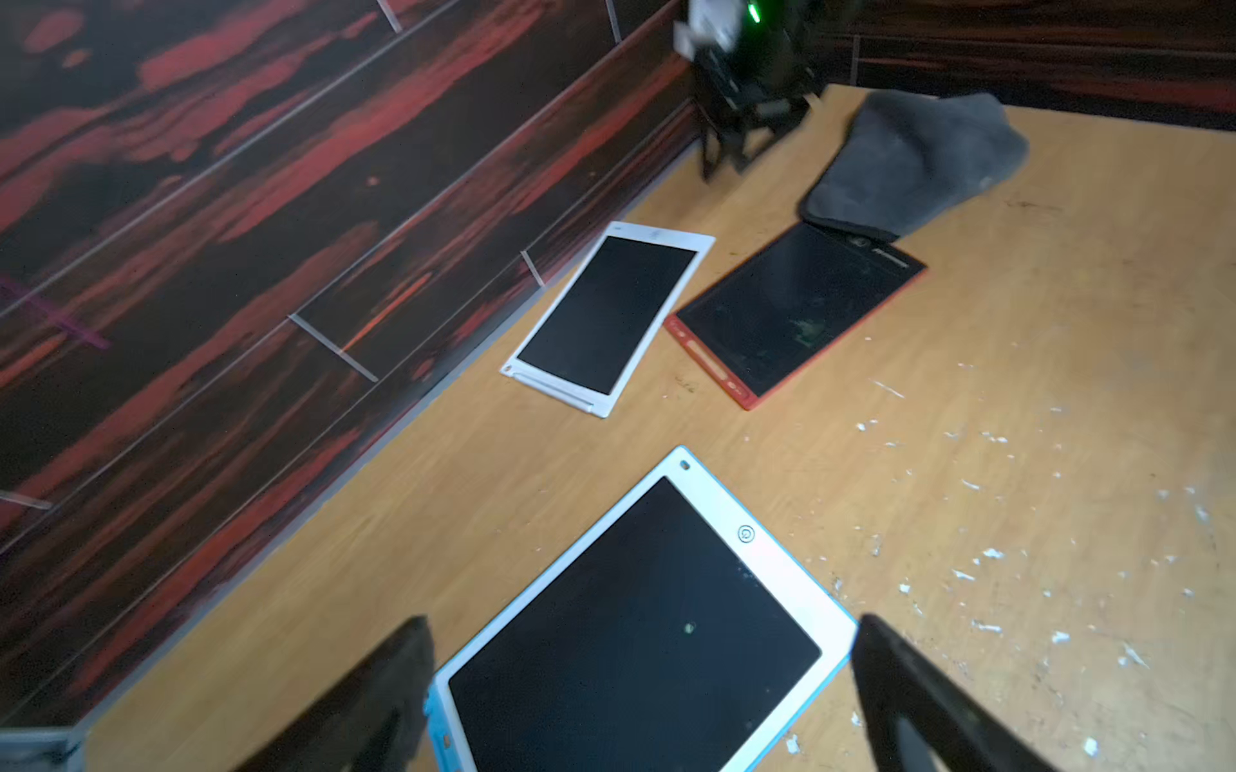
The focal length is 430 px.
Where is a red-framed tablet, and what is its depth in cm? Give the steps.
Location: (797, 307)
Edge pixels: (704, 367), (868, 237)
Size in the image = sqrt((868 - 704)**2 + (367 - 237)**2) = 209 px
True size ~ 21.6 cm
Depth = focal length * true size / size in the image = 430 * 21.6 / 209 = 44.4 cm
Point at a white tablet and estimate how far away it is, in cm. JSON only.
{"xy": [604, 314], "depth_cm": 50.0}
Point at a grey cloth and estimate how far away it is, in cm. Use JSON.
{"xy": [917, 161], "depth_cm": 44.5}
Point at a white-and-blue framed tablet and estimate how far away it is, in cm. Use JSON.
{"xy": [601, 680], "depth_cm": 30.8}
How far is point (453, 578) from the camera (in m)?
0.383
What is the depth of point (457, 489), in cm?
43.2
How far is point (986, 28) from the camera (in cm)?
49.6
